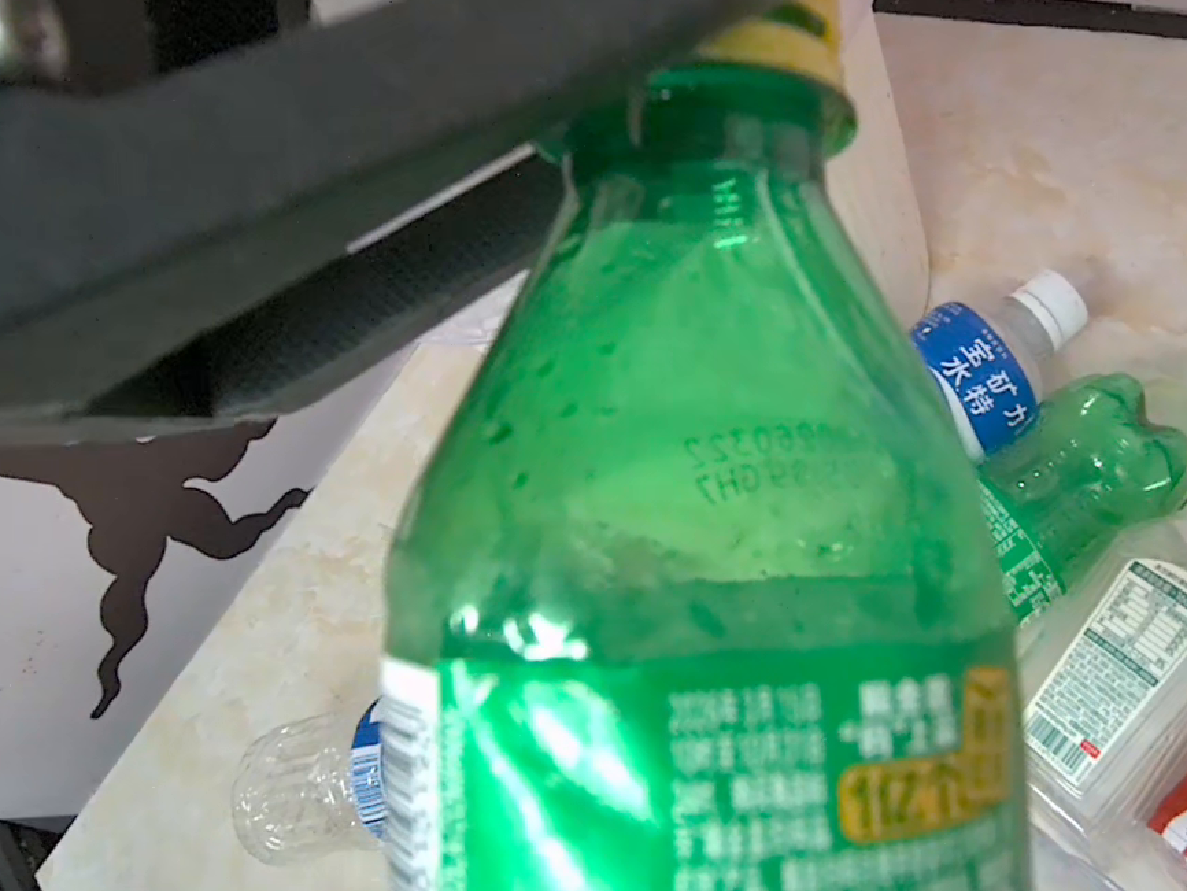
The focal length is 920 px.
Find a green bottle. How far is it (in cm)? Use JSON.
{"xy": [701, 702], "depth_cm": 6.1}
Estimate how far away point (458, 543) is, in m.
0.070
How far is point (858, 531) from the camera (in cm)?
6.7
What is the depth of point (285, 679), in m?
0.542
